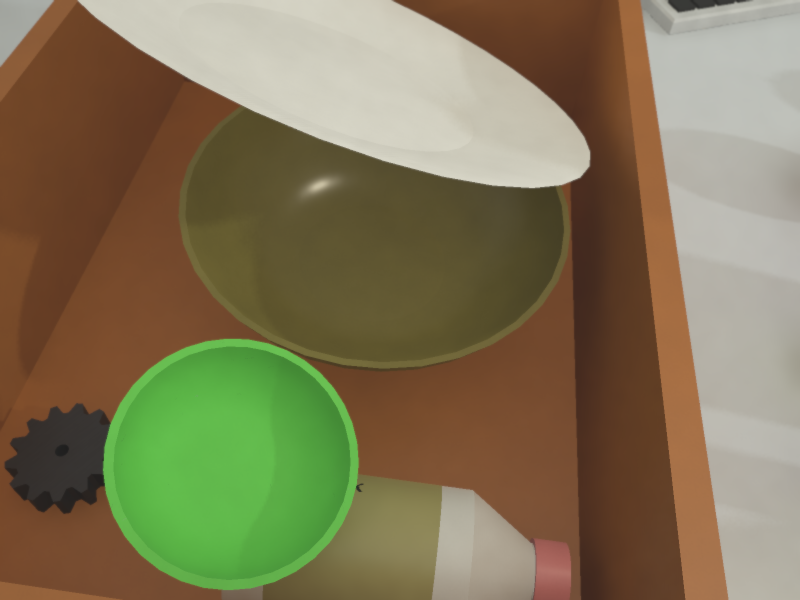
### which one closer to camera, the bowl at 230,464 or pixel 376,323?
the bowl at 230,464

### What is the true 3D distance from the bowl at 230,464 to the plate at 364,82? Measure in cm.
18.6 cm

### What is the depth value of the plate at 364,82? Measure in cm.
34.1 cm

